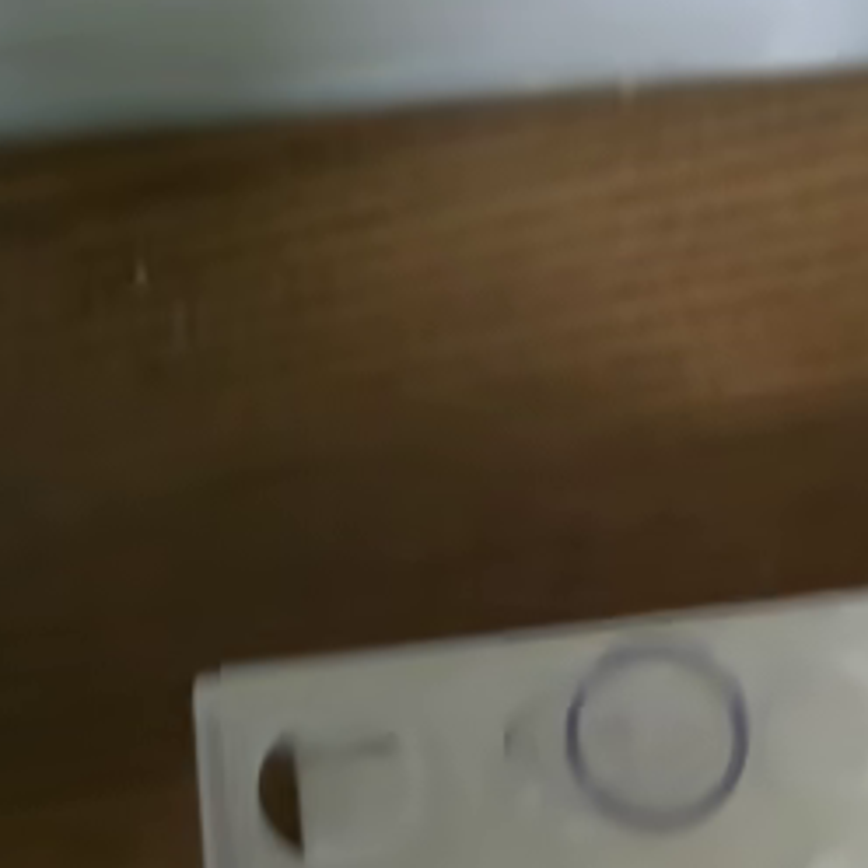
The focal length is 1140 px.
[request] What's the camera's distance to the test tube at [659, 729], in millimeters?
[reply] 140mm
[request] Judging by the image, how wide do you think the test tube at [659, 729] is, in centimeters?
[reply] 2.5cm
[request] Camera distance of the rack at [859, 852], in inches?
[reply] 5.6in
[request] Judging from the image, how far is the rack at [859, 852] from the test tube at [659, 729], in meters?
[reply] 0.030m
